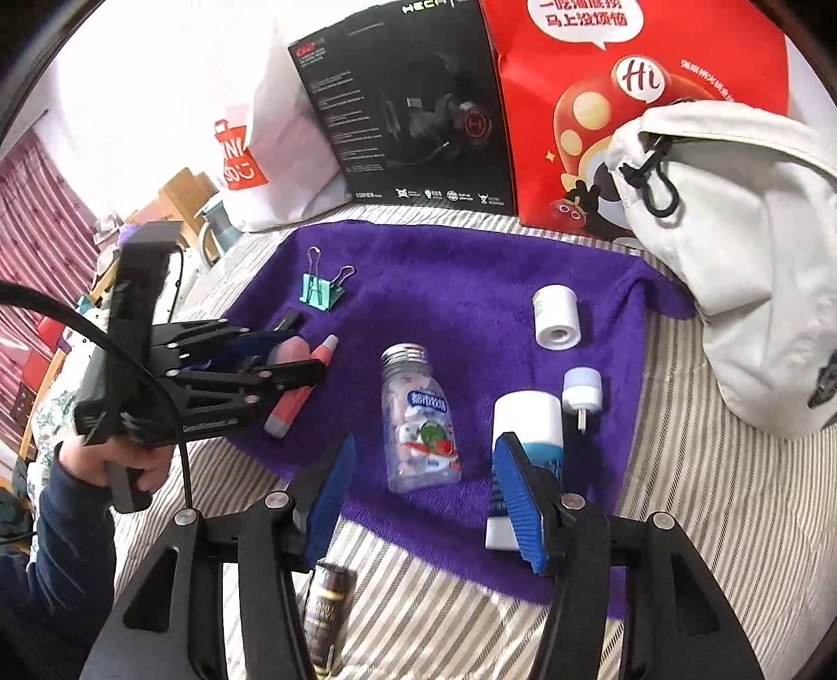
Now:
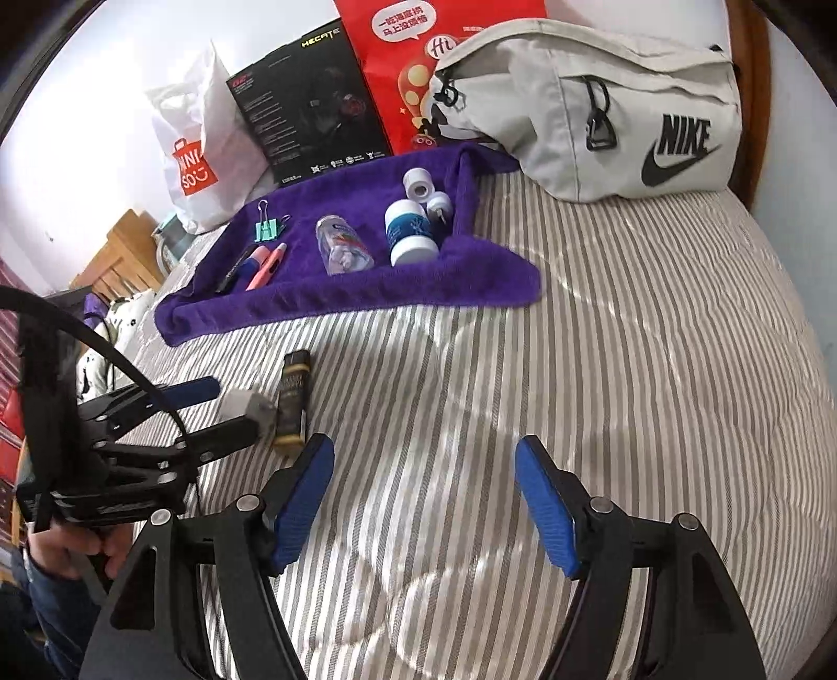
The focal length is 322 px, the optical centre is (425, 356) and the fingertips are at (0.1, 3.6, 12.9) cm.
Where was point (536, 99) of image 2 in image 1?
[801, 301]
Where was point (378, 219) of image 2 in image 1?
[481, 349]
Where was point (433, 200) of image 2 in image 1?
[577, 379]
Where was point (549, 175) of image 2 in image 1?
[740, 387]
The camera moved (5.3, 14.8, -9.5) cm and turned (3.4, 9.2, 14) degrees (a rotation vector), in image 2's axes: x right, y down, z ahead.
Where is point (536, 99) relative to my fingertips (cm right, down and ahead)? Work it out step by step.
In image 1: (801, 301)
Lens distortion: too large to triangulate
Depth by eye ≈ 18.7 cm
Right of the camera ≈ 9.0 cm
Down from the camera ≈ -20.7 cm
From the fingertips = (right, down, depth) - fingertips = (9.0, -20.7, 18.7) - (0.1, 3.6, 12.9) = (8.9, -24.3, 5.8) cm
Would the fingertips close on that exact spot? no
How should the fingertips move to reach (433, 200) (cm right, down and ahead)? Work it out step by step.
In image 1: (577, 379)
Lens distortion: too large to triangulate
Depth by eye ≈ 26.1 cm
Right of the camera ≈ 0.8 cm
Down from the camera ≈ -13.8 cm
From the fingertips = (right, down, depth) - fingertips = (0.8, -13.8, 26.1) - (0.1, 3.6, 12.9) = (0.7, -17.4, 13.2) cm
Would the fingertips close on that exact spot? no
